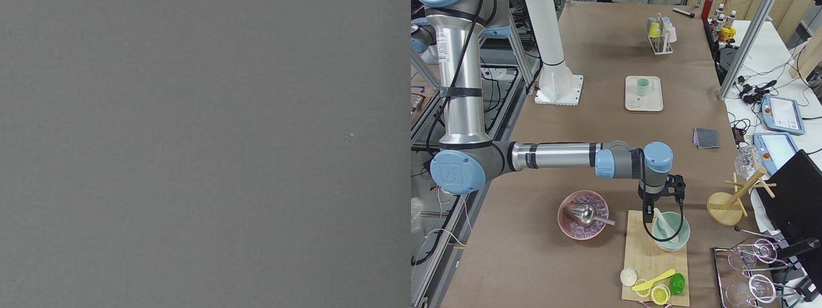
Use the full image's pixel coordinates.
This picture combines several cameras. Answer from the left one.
Input: What depth does the camera see point (x=322, y=38) at?
(A) 8.6 in
(B) 13.8 in
Output: (B)
Input: At what distance from the camera does point (x=125, y=31) appear?
(A) 13.5 in
(B) 29.5 in
(C) 20.0 in
(D) 9.1 in
Output: (A)
Input: How far do you reckon point (x=125, y=31) is from point (x=81, y=19)?
(A) 1.4 in
(B) 0.9 in
Output: (B)
Input: Let me know the depth of point (x=81, y=19).
(A) 24.4 in
(B) 44.4 in
(C) 13.4 in
(D) 80.6 in
Output: (C)
Input: Let me know the depth of point (x=220, y=248).
(A) 47.5 in
(B) 31.5 in
(C) 20.8 in
(D) 13.8 in
Output: (D)
Input: Depth reading at point (x=395, y=90)?
(A) 28.7 in
(B) 14.0 in
(C) 6.8 in
(D) 58.9 in
Output: (B)
